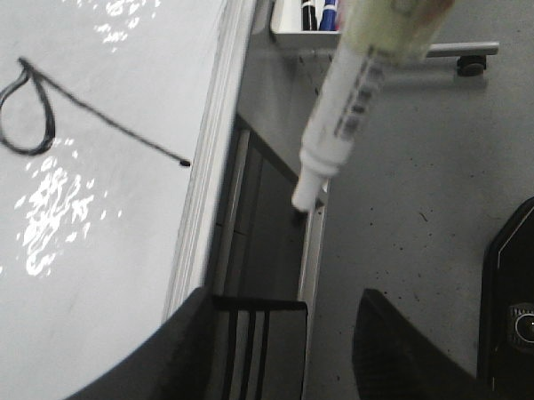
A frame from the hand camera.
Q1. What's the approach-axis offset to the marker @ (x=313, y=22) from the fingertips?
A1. ~15.3 inches

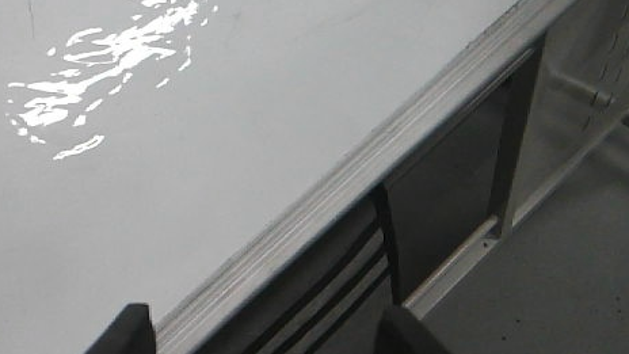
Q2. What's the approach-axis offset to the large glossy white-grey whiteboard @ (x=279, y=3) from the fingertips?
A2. ~7.5 inches

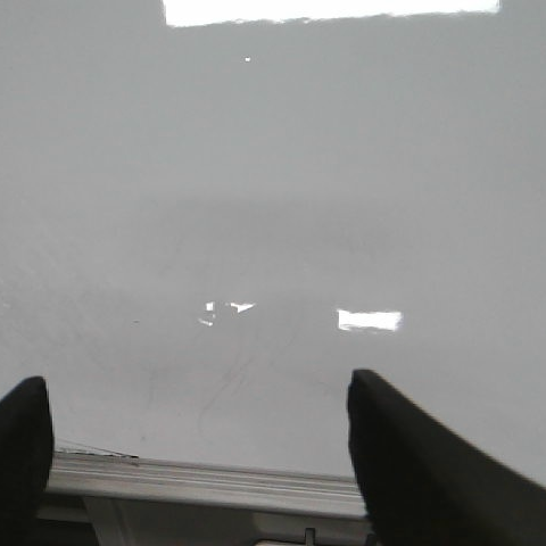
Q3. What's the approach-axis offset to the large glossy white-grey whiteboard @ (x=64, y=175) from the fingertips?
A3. ~7.5 inches

